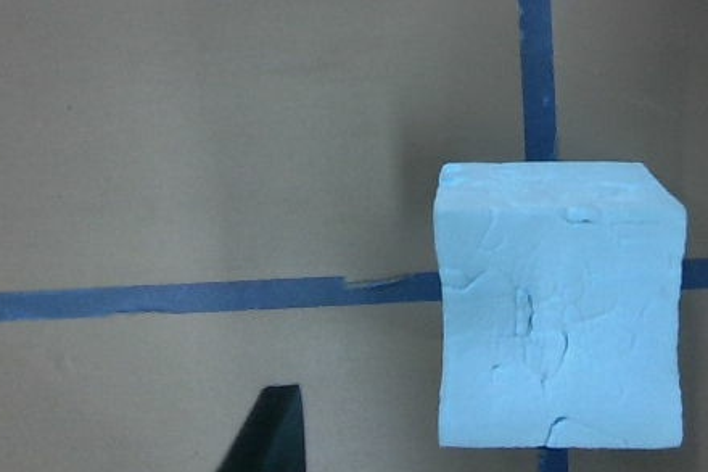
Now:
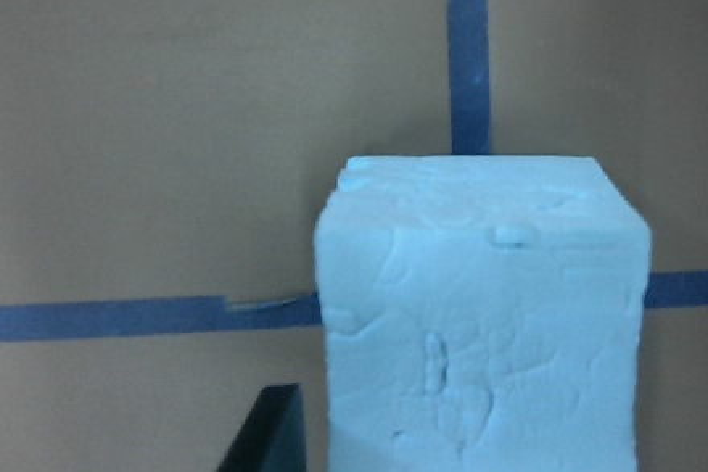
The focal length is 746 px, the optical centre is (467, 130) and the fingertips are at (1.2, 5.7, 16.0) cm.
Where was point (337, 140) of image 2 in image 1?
[433, 151]
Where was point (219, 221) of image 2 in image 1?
[341, 216]
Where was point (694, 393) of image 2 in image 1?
out of view
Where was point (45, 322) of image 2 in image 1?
[212, 297]
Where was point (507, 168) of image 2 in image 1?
[572, 170]
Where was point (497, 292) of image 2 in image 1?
[570, 257]
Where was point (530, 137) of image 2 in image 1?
[589, 147]
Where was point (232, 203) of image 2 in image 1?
[351, 202]
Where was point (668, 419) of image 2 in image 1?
out of view
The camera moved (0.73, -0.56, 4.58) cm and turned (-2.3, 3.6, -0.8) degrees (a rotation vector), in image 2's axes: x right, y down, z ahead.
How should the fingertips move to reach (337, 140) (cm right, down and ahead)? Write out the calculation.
In image 1: (433, 151)
Lens distortion: small
With the camera's turn undone = (433, 151) rotated by (2.3, -3.6, 0.8) degrees = (386, 120)
Shift in x = 386 - 337 = 49 px
Pixels from centre = 386 - 467 = -81 px
Depth = (focal length × move right - pixels from centre × move ahead) / shift = (746 × 0.73 - (-81) × 4.58) / 49 = (544.58 - (-370.98)) / 49 = 915.56 / 49 = 18.7 cm
Right of the camera = (x - centre x) × depth / focal length = (337 - 467) × 18.7 / 746 = -3.3 cm
Down from the camera = (y - centre y) × depth / focal length = (140 - 130) × 18.7 / 746 = 0.3 cm
From the fingertips = (right, down, depth) - fingertips = (-3.3, 0.3, 18.7) - (1.2, 5.7, 16.0) = (-4.5, -5.4, 2.7) cm
Between the fingers? no
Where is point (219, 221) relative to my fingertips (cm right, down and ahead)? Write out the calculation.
In image 1: (341, 216)
Lens distortion: small
With the camera's turn undone = (341, 216) rotated by (2.3, -3.6, 0.8) degrees = (292, 185)
Shift in x = 292 - 219 = 73 px
Pixels from centre = 292 - 467 = -175 px
Depth = (focal length × move right - pixels from centre × move ahead) / shift = (746 × 0.73 - (-175) × 4.58) / 73 = (544.58 - (-801.5)) / 73 = 1346.08 / 73 = 18.4 cm
Right of the camera = (x - centre x) × depth / focal length = (219 - 467) × 18.4 / 746 = -6.1 cm
Down from the camera = (y - centre y) × depth / focal length = (221 - 130) × 18.4 / 746 = 2.2 cm
From the fingertips = (right, down, depth) - fingertips = (-6.1, 2.2, 18.4) - (1.2, 5.7, 16.0) = (-7.3, -3.5, 2.4) cm
Between the fingers? no
